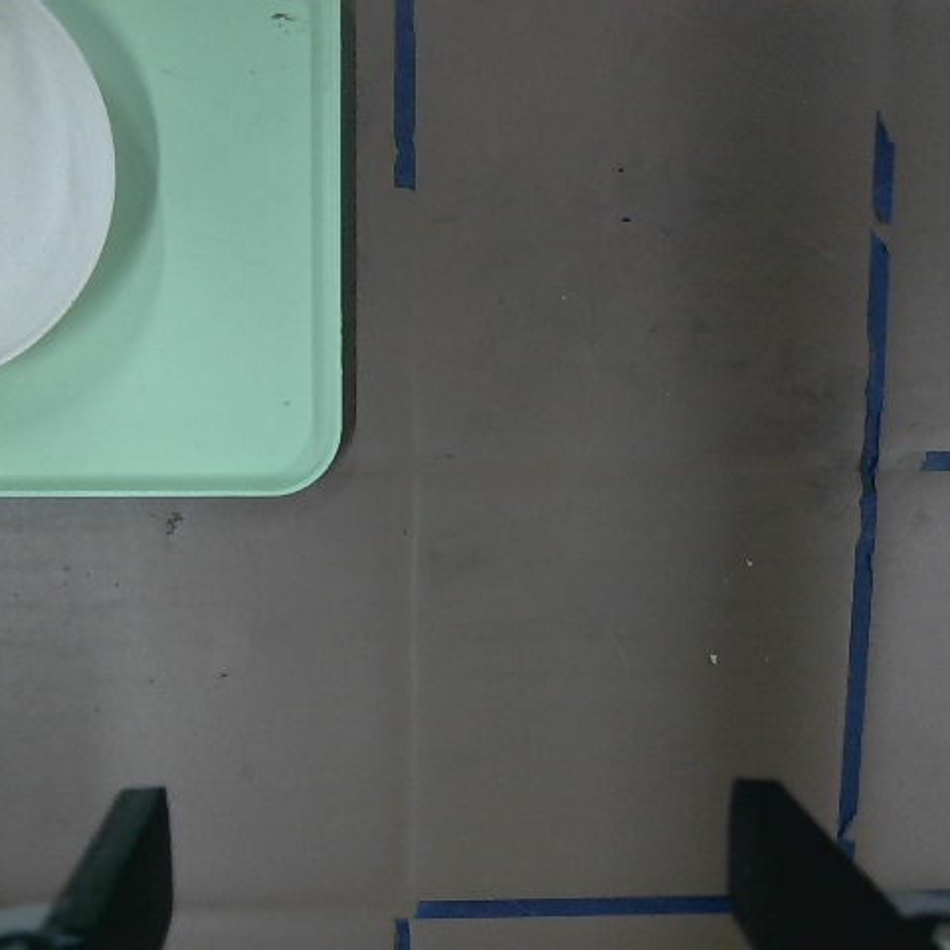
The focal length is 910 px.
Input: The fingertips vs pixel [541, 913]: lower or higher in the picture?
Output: higher
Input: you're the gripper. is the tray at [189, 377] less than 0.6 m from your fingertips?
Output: yes
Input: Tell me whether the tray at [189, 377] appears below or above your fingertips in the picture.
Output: above
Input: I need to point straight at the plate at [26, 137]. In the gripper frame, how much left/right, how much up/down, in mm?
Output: 179 mm to the left; 192 mm up
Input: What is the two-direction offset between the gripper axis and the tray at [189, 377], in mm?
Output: 105 mm to the left; 79 mm up
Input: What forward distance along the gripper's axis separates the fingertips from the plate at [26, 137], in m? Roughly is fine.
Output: 0.29 m
